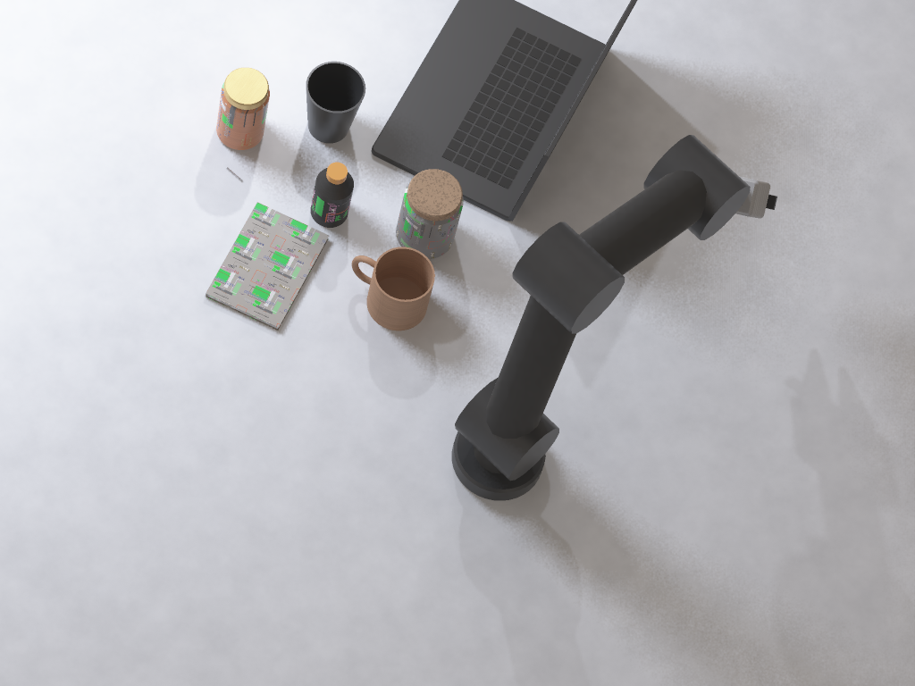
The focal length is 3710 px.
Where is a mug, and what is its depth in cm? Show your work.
Pixel: (398, 287)
Edge pixels: (388, 250), (406, 329)
Size in the image = sqrt((406 - 388)**2 + (329 - 250)**2) = 81 px
Actual size ~ 12.0 cm
Depth = focal length * actual size / size in the image = 3710 * 12.0 / 81 = 549.6 cm
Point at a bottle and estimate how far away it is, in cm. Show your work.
Pixel: (331, 196)
Edge pixels: (313, 191), (350, 198)
Size in the image = sqrt((350 - 313)**2 + (198 - 191)**2) = 38 px
Actual size ~ 5.5 cm
Depth = focal length * actual size / size in the image = 3710 * 5.5 / 38 = 537.0 cm
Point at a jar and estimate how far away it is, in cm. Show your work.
Pixel: (430, 213)
Edge pixels: (420, 251), (440, 170)
Size in the image = sqrt((440 - 420)**2 + (251 - 170)**2) = 83 px
Actual size ~ 12.7 cm
Depth = focal length * actual size / size in the image = 3710 * 12.7 / 83 = 567.7 cm
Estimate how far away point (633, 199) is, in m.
5.08
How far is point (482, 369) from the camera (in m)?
5.44
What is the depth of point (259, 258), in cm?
546.1
